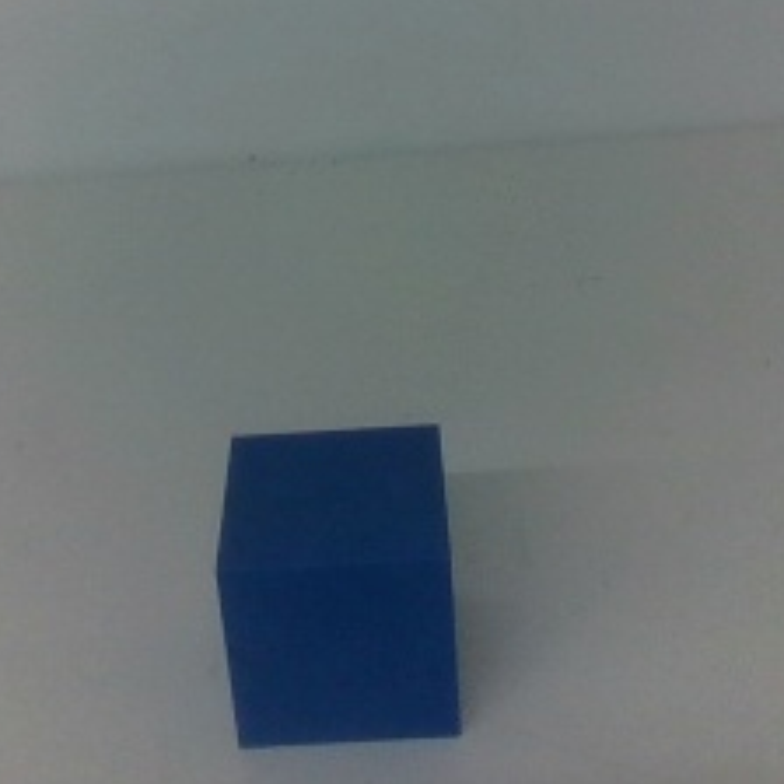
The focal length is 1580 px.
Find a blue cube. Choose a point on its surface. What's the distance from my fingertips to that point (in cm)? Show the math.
Where the fingertips would meet: at (387, 630), depth ~ 11.9 cm
Blue cube: at (330, 519), depth ~ 35.0 cm
Forward = object depth - fingertip depth = 35.0 - 11.9 = 23.1 cm
Right of the fingertips ~ -0.5 cm
Down from the fingertips ~ 3.6 cm
Straight-line distance = sqrt(forward**2 + right**2 + down**2) = sqrt(23.1**2 + (-0.5)**2 + 3.6**2) = 23.4 cm
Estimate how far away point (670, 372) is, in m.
0.483
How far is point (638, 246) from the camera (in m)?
0.553
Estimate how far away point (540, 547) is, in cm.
41.4
